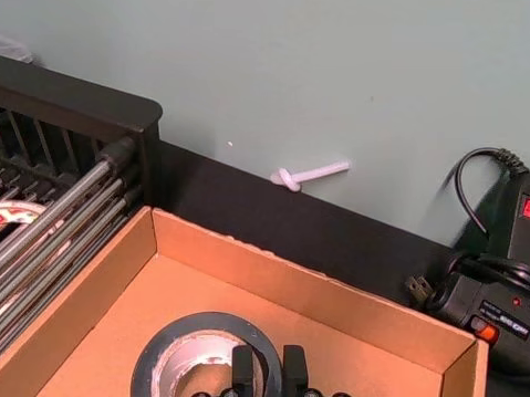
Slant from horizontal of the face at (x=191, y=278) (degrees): 1°
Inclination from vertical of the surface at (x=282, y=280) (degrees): 4°
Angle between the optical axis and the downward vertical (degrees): 48°
